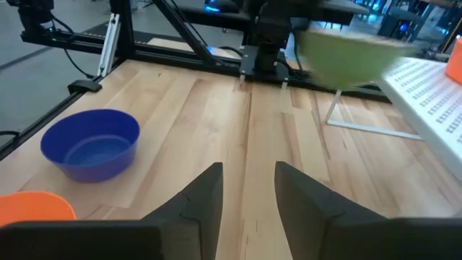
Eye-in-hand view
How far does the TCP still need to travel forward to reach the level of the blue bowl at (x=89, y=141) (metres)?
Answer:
0.236 metres
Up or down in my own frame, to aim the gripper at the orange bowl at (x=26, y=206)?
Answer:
down
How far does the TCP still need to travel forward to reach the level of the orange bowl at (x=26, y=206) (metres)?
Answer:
0.102 metres
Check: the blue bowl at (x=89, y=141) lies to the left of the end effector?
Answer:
yes
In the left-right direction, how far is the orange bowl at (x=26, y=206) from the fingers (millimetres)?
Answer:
221 millimetres to the left
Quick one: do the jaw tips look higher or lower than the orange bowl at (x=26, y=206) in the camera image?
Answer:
higher
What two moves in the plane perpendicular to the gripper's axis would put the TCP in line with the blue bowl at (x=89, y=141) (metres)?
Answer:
0.229 metres to the left / 0.085 metres down
